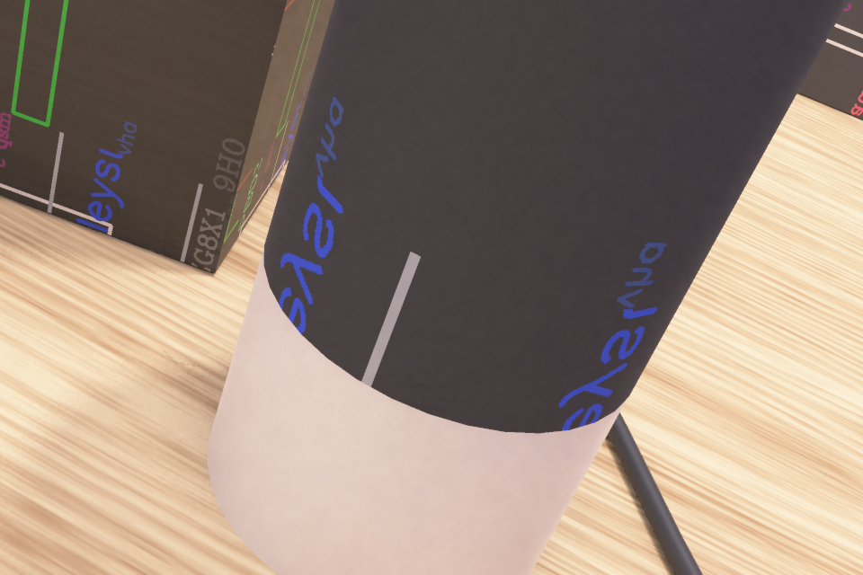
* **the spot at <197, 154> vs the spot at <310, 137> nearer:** spot at <310, 137>
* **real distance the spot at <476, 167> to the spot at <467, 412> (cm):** 3
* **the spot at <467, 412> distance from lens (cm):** 14
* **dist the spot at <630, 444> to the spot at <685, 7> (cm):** 12
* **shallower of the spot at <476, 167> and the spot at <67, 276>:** spot at <476, 167>
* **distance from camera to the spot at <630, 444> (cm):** 21
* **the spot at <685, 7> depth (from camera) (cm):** 11
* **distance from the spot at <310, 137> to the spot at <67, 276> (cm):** 8
